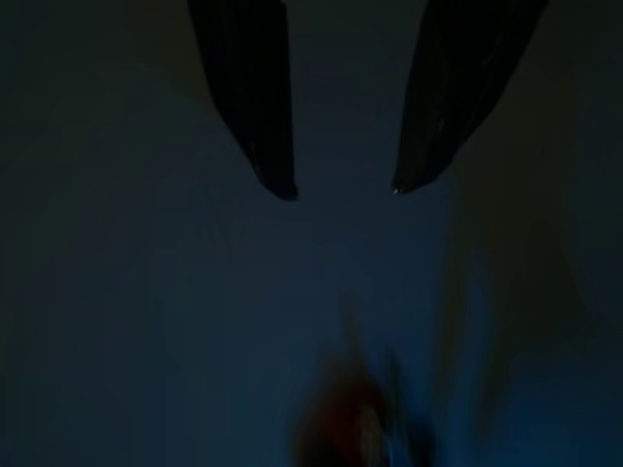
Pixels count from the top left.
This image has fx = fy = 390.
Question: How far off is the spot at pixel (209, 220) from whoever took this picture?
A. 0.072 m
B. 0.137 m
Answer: B. 0.137 m

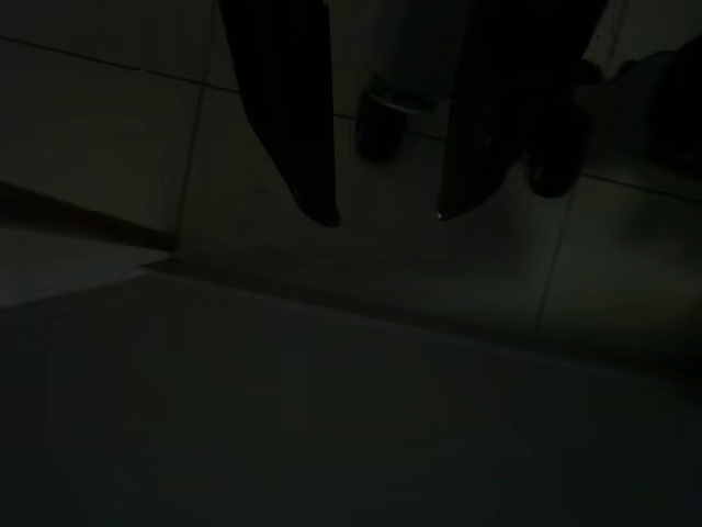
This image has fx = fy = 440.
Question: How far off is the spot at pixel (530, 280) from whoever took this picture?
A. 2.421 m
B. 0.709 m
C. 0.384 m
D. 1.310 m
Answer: B. 0.709 m

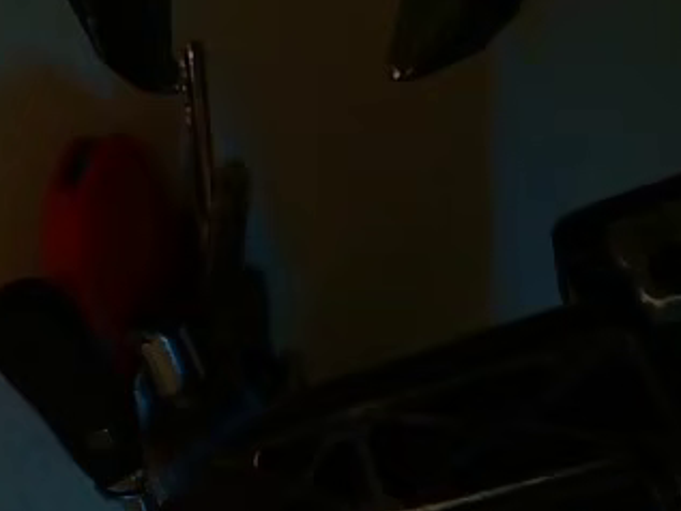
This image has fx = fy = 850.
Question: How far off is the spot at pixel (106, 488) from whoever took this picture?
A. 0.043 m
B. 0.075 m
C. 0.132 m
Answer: C. 0.132 m

